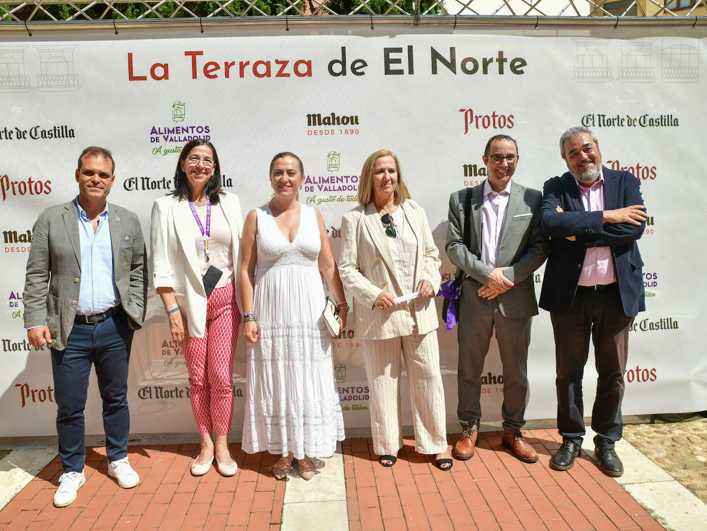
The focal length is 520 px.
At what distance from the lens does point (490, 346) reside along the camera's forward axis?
404cm

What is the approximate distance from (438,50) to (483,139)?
0.74 m

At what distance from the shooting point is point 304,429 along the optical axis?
331cm

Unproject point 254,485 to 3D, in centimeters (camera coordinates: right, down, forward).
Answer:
(-62, 138, 328)

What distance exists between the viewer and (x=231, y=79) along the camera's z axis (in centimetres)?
385

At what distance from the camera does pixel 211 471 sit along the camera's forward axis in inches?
137

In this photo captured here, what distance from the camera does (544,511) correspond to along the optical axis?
295 centimetres

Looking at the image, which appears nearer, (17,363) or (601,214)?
(601,214)

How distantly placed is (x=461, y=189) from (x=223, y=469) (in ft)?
8.15

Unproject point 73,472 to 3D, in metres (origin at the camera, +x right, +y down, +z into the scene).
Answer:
(-1.77, 1.30, 3.28)

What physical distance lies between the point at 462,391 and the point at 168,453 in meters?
2.17

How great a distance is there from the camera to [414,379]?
3457 mm

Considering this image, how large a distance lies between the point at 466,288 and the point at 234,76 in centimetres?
228

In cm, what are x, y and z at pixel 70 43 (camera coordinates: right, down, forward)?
(-206, -162, 379)

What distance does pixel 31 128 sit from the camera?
382cm

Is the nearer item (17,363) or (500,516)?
(500,516)

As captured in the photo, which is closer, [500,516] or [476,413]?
[500,516]

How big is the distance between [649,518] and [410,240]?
6.74ft

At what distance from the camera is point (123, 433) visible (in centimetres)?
340

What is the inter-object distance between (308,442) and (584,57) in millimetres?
3434

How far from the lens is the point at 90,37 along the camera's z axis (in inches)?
150
